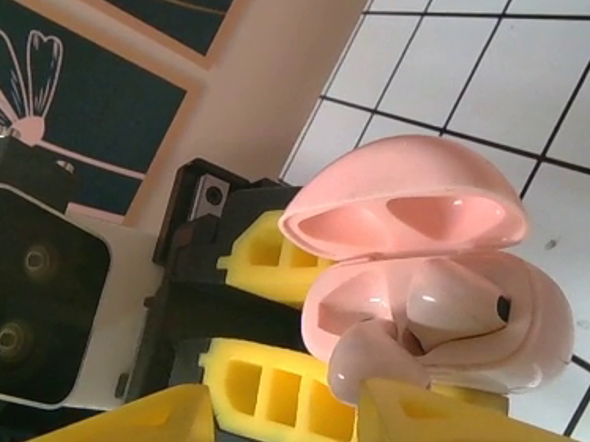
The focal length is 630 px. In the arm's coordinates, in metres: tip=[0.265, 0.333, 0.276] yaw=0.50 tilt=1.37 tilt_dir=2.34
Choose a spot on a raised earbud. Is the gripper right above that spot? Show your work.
Raised earbud: at (373, 354)
Spot straight below the gripper: right of the image
Offset right in the image ≈ 0.005 m (measured parallel to the ground, though from here the point appears left of the landing spot)
Offset up in the image ≈ 0.012 m
Image right, in the arm's axes = (cos(yaw), sin(yaw)) = (cos(0.50), sin(0.50)) = (0.878, 0.479)
Image up, in the arm's axes = (-sin(yaw), cos(yaw)) = (-0.479, 0.878)
Move = offset right × image right + offset up × image up = 0.005 × (0.878, 0.479) + 0.012 × (-0.479, 0.878) = (-0.001, 0.013) m
New position = tip + move = (0.265, 0.333) + (-0.001, 0.013) = (0.264, 0.346) m
Length of the move = √((-0.001)² + 0.013²) = 0.013 m
Lined up (within 0.02 m)? 0.013 < 0.02, so yes
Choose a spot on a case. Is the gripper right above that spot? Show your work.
Case: at (538, 330)
Spot straight below the gripper: right of the image
Offset right in the image ≈ 0.028 m (measured parallel to the ground, though from here the point appears left of the landing spot)
Offset up in the image ≈ 0.011 m
Image right, in the arm's axes = (cos(yaw), sin(yaw)) = (cos(0.50), sin(0.50)) = (0.878, 0.479)
Image up, in the arm's axes = (-sin(yaw), cos(yaw)) = (-0.479, 0.878)
Move = offset right × image right + offset up × image up = 0.028 × (0.878, 0.479) + 0.011 × (-0.479, 0.878) = (0.019, 0.023) m
New position = tip + move = (0.265, 0.333) + (0.019, 0.023) = (0.284, 0.356) m
Length of the move = √(0.019² + 0.023²) = 0.030 m
Lined up (within 0.02 m)? 0.030 ≥ 0.02, so no
